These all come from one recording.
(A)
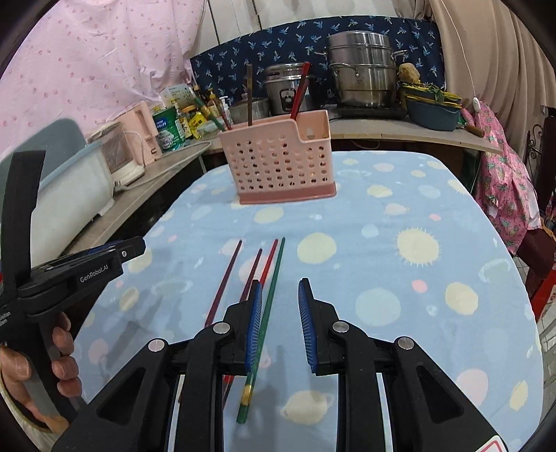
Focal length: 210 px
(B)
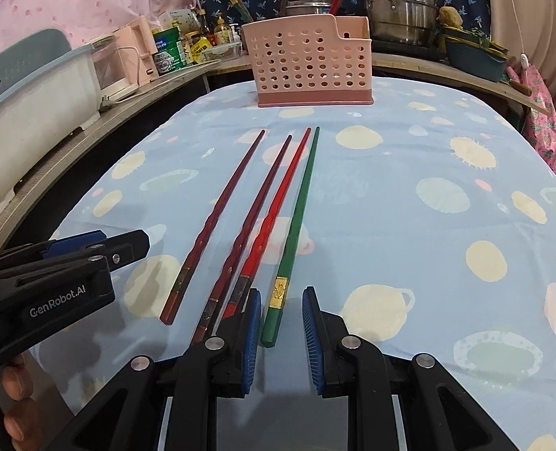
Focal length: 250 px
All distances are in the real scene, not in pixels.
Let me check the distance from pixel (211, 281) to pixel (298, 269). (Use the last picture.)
2 in
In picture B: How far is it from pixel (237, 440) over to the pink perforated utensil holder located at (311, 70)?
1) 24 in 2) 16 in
2
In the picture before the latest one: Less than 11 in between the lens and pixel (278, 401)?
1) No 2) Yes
2
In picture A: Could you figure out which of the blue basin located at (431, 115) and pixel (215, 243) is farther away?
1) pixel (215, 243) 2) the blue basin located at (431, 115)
2
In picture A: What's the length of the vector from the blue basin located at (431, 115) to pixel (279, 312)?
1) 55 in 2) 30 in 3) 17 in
2
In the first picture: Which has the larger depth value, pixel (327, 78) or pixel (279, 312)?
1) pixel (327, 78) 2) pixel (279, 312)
1
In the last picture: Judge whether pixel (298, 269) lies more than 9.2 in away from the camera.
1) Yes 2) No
2
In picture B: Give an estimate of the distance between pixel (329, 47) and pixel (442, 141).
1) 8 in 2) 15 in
1
